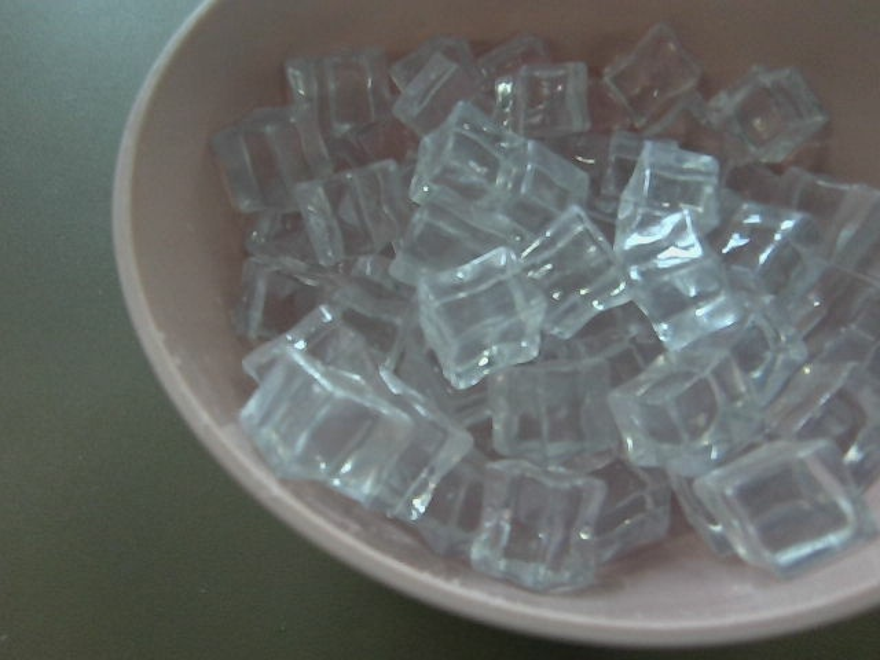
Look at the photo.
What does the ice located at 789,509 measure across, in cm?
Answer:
2.6 cm.
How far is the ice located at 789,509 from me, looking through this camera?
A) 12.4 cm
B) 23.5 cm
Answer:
A) 12.4 cm
